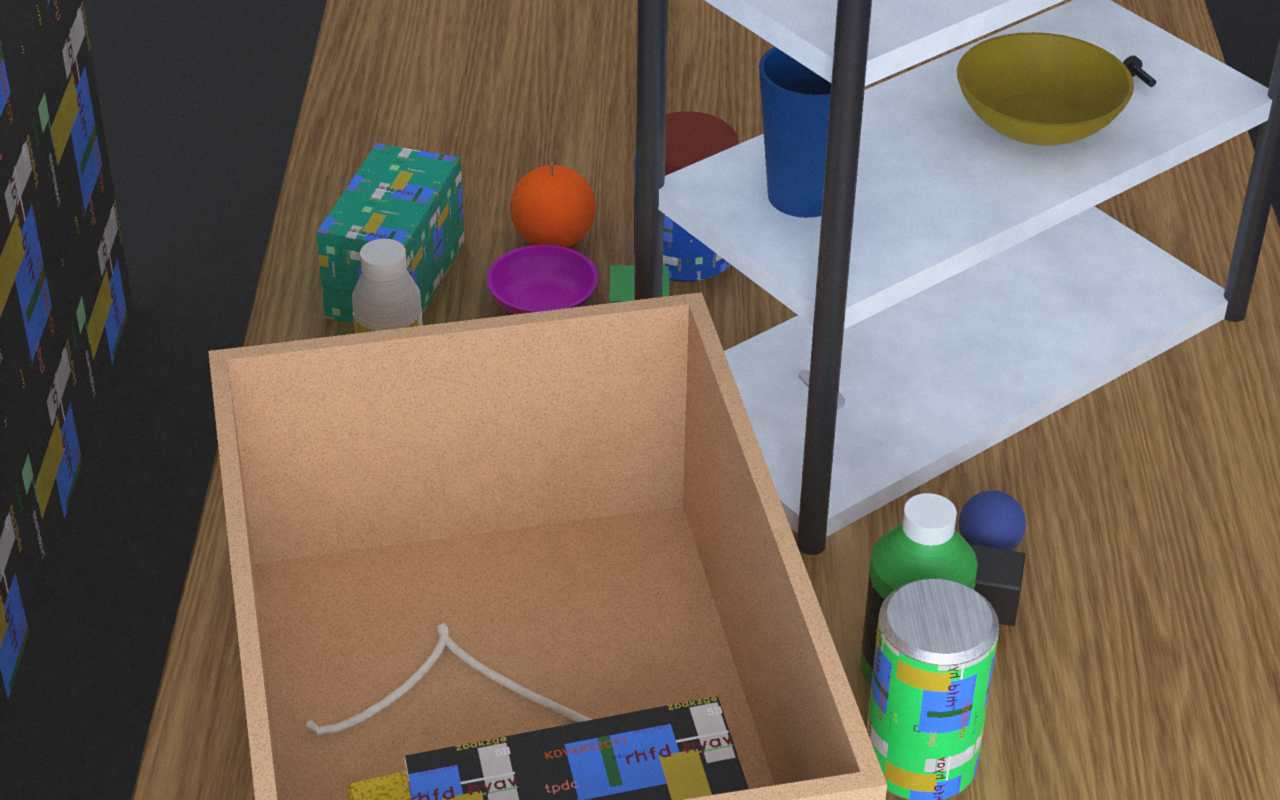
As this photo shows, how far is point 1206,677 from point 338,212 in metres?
0.68

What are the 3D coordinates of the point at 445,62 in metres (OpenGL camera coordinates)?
(-0.164, 0.284, -1.932)

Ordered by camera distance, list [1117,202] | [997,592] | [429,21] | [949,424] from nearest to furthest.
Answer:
[997,592]
[949,424]
[1117,202]
[429,21]

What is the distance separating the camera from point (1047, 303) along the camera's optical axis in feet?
5.45

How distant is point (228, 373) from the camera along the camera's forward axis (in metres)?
1.35

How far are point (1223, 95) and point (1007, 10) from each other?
30.4 cm

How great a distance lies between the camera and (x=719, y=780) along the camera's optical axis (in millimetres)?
1221

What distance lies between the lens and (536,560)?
1469 mm

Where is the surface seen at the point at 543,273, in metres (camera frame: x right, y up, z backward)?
(-0.071, 0.093, -1.696)

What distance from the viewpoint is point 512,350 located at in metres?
1.40

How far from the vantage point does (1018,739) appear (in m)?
1.36

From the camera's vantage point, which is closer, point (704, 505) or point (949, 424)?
point (704, 505)

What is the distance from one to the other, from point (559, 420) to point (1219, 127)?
48.6 centimetres

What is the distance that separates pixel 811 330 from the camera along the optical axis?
5.356 ft

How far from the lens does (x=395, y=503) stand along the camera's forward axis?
1456mm

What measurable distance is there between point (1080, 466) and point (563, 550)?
35.7cm

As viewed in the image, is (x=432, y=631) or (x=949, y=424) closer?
(x=432, y=631)
